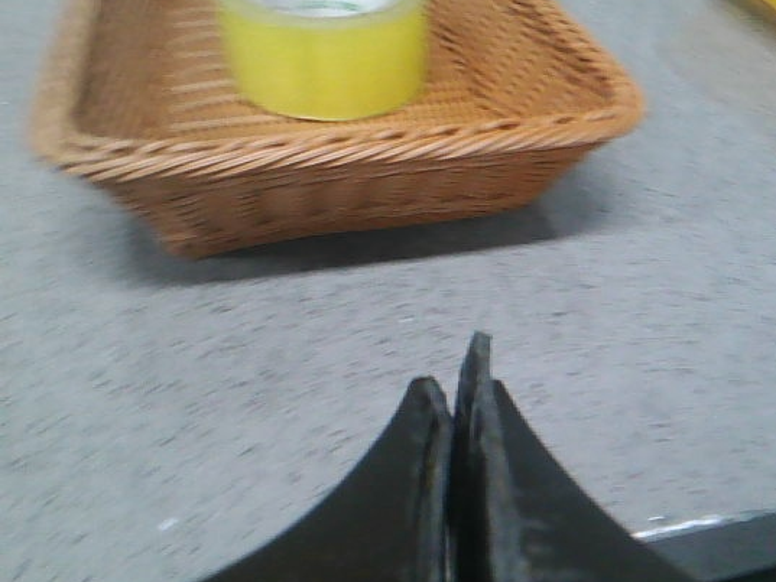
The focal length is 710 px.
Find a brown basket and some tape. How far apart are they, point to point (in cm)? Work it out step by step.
Brown basket: pixel (142, 116), depth ~ 33.5 cm
Tape: pixel (322, 32), depth ~ 34.6 cm
Gap in the image plane ~ 9.3 cm
Depth gap = 34.6 - 33.5 = 1.1 cm
Distance = sqrt(gap in the image plane**2 + depth gap**2) = sqrt(9.3**2 + 1.1**2) = 9.4 cm
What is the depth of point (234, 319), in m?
0.276
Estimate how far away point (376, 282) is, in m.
0.297
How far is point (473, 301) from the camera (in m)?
0.292
